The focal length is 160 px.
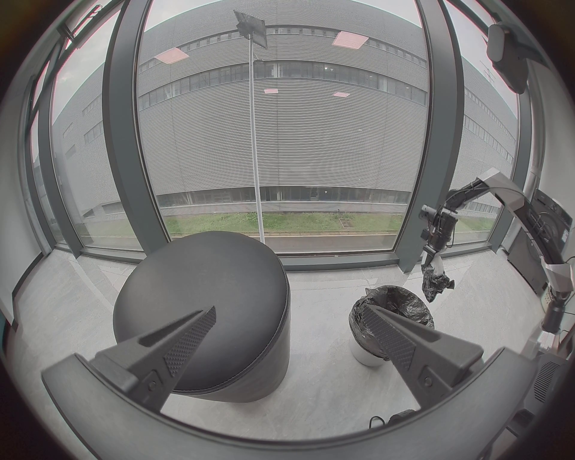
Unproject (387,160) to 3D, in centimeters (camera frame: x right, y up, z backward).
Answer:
(47.6, 33.9, -62.2)

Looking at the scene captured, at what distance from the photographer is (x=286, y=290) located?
0.752ft

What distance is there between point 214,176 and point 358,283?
0.894 m

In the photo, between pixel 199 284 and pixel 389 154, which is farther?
pixel 389 154

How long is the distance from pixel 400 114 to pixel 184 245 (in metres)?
0.945

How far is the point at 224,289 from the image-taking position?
0.703ft

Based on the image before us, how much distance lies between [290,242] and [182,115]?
82.1 cm

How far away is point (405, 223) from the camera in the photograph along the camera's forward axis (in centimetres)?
77.4

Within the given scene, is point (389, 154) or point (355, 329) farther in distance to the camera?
point (389, 154)

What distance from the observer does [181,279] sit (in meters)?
0.221

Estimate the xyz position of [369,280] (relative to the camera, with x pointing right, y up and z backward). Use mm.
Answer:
(440, -268, -765)

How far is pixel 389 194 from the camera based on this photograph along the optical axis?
0.711 metres

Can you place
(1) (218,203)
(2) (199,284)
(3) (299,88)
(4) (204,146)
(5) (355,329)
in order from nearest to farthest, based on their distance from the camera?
(2) (199,284), (5) (355,329), (3) (299,88), (4) (204,146), (1) (218,203)

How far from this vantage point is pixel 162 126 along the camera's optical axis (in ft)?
1.667

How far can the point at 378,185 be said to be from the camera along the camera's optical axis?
689 mm

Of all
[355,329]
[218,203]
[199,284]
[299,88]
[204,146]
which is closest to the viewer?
[199,284]

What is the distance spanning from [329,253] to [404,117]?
810 millimetres

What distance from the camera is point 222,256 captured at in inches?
10.72

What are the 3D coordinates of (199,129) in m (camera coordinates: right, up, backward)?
(-0.383, 0.441, -0.540)

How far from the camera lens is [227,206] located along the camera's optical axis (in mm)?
735

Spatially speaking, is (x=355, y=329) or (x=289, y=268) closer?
(x=355, y=329)

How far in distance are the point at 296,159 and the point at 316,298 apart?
2.083 feet

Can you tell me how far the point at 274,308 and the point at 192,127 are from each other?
2.497ft
